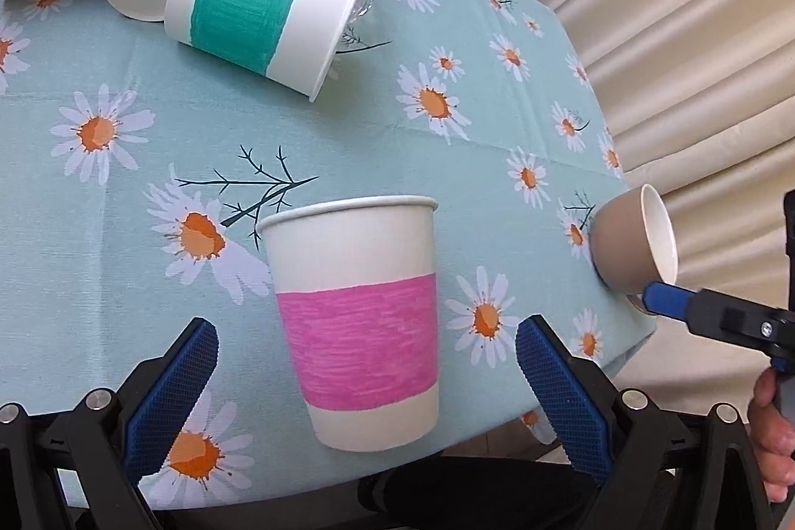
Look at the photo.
[request] If the picture were mirrored vertically, on which side of the beige cup @ [631, 234] would the pink-banded paper cup @ [353, 270] show up, left or right?
A: right B: left
[reply] B
[request] Trimming the picture from its right side, which would disappear sooner: the beige cup @ [631, 234] or the pink-banded paper cup @ [353, 270]?
A: the pink-banded paper cup B: the beige cup
[reply] B
